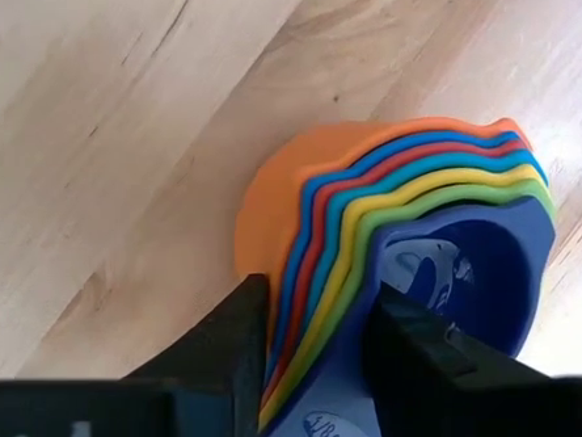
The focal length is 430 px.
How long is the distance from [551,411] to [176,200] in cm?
11.4

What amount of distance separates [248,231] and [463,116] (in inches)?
4.02

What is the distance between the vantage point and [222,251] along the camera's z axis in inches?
5.79

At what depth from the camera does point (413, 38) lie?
154 mm

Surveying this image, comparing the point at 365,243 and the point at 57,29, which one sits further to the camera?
the point at 57,29

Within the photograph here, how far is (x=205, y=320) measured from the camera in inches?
3.05

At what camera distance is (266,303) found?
0.307ft

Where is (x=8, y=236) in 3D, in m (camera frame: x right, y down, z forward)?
(-0.081, 0.005, 0.119)

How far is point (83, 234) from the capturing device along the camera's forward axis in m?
0.127

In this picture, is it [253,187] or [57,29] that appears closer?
[57,29]

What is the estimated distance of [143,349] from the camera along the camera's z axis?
14.5 cm

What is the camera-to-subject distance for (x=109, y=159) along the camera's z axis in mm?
124

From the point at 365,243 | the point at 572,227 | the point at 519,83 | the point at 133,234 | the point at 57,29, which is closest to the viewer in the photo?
the point at 365,243

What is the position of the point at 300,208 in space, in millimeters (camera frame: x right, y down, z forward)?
(2, -2, 97)

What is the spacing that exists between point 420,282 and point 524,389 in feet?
0.201

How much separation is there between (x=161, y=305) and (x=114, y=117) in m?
0.063

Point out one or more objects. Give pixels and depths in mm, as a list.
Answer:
- measuring cups (408, 227): 85 mm

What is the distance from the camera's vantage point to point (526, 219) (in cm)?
9.6
